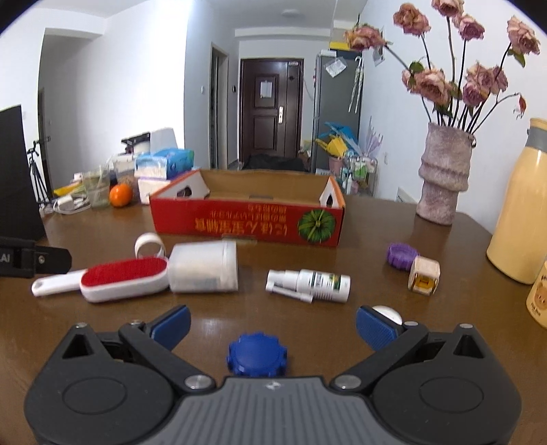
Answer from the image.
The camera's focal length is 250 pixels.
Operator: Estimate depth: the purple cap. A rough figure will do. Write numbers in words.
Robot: three hundred forty-six millimetres
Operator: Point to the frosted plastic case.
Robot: (205, 271)
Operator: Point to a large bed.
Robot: no large bed visible
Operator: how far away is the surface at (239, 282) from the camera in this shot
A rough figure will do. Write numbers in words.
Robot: three hundred seventeen millimetres
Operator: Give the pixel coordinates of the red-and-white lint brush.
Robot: (119, 278)
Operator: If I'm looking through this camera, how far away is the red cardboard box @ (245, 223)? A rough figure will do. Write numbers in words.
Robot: three hundred ninety-seven millimetres
